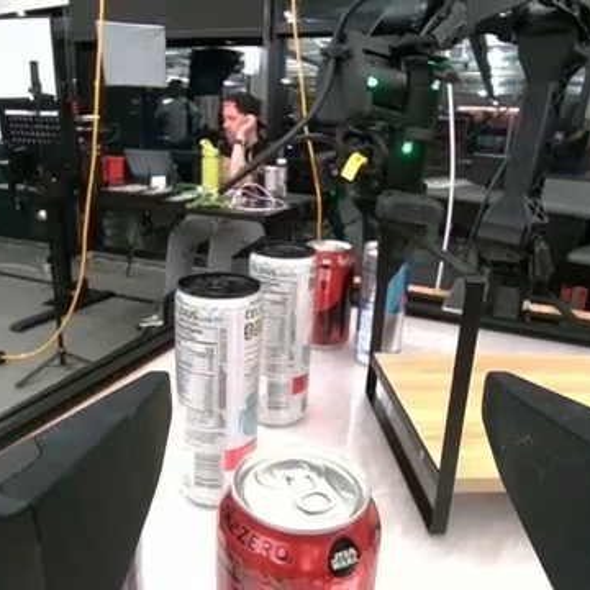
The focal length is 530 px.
(1) What is the projected distance from the fingertips to the silver can at 282,267 along the approach direction?
A. 52.9 centimetres
B. 11.5 centimetres
C. 19.2 centimetres
D. 31.8 centimetres
Solution: D
(2) To get my fingers lined up with the silver can at 282,267, which way and how far do I move sideways? (Unit: cm)
Solution: Left by 0.5 centimetres
